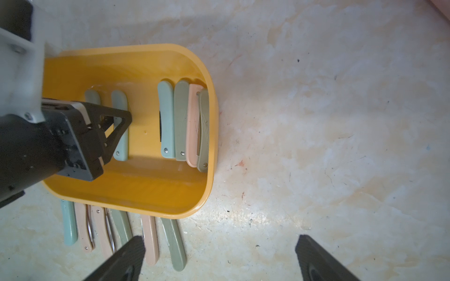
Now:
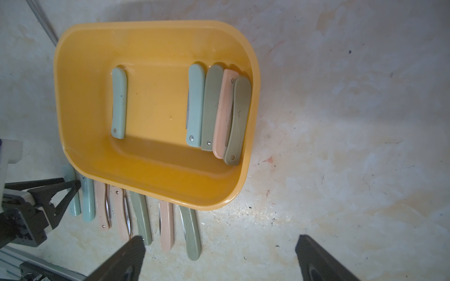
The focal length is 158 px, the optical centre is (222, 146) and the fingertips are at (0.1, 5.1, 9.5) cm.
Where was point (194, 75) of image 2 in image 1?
[163, 91]
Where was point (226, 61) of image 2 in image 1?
[190, 77]
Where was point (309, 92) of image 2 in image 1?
[268, 98]
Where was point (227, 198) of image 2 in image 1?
[198, 203]
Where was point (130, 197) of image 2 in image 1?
[112, 214]
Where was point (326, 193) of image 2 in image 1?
[294, 189]
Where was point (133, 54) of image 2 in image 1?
[105, 76]
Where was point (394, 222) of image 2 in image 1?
[356, 210]
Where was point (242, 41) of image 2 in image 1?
[194, 60]
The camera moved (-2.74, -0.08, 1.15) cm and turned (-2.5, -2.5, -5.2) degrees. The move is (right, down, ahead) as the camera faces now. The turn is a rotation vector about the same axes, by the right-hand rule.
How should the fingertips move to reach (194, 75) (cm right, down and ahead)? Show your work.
In image 1: (163, 91)
Lens distortion: small
Without the rotation = (163, 91) rotated by (2.5, 2.5, 5.2) degrees = (175, 79)
Disparity in x = 175 - 194 = -19 px
Pixels from centre = 175 - 222 = -47 px
Depth = (focal length * move right - pixels from centre * move ahead) / disparity = (158 * (-2.74) - (-47) * 1.15) / (-19) = (-432.92 - (-54.05)) / (-19) = -378.87 / (-19) = 19.9 cm
Right of the camera ≈ -3.4 cm
Down from the camera ≈ -8.3 cm
From the fingertips = (right, down, depth) - fingertips = (-3.4, -8.3, 19.9) - (0.1, 5.1, 9.5) = (-3.5, -13.4, 10.4) cm
If I closed now, would that point be between the fingertips? no
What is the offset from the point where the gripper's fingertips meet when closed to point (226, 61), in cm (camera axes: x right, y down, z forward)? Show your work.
In image 1: (190, 77)
Lens distortion: small
Without the rotation = (190, 77) rotated by (2.5, 2.5, 5.2) degrees = (203, 67)
Disparity in x = 203 - 226 = -23 px
Pixels from centre = 203 - 222 = -19 px
Depth = (focal length * move right - pixels from centre * move ahead) / disparity = (158 * (-2.74) - (-19) * 1.15) / (-23) = (-432.92 - (-21.85)) / (-23) = -411.07 / (-23) = 17.9 cm
Right of the camera ≈ 0.5 cm
Down from the camera ≈ -8.9 cm
From the fingertips = (right, down, depth) - fingertips = (0.5, -8.9, 17.9) - (0.1, 5.1, 9.5) = (0.4, -14.0, 8.4) cm
If I closed now, would that point be between the fingertips? no
